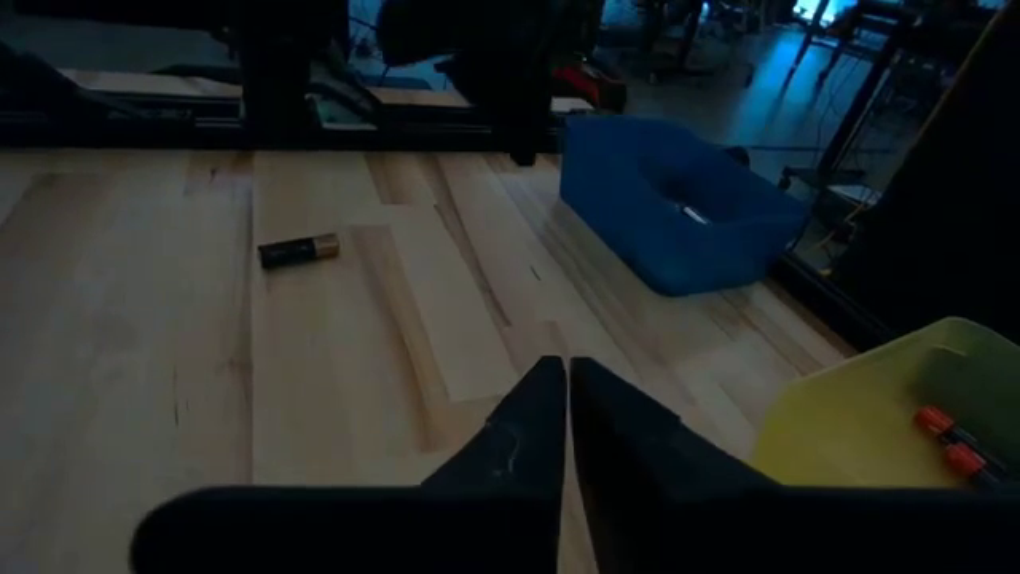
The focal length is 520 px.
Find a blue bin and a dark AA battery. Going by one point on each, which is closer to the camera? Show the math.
Blue bin: pixel (611, 190), depth: about 39.9 cm
Dark AA battery: pixel (295, 252), depth: about 32.5 cm
Comparison: 32.5 < 39.9
Closer: dark AA battery
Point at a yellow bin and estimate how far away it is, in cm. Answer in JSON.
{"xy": [840, 439], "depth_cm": 28.9}
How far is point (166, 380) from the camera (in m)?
0.244
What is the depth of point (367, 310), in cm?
30.7
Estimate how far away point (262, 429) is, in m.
0.232
